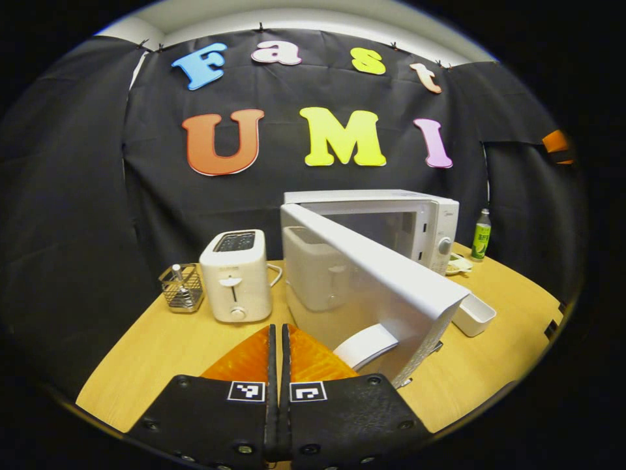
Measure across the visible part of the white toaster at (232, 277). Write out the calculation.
Actual span ≈ 11.7 cm
Edge pixels: (202, 281), (267, 274)
Span in the image = sqrt((267 - 202)^2 + (281 - 274)^2) = 65 px
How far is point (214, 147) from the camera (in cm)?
66.4
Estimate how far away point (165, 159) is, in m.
0.63
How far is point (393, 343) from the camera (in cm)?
9.5
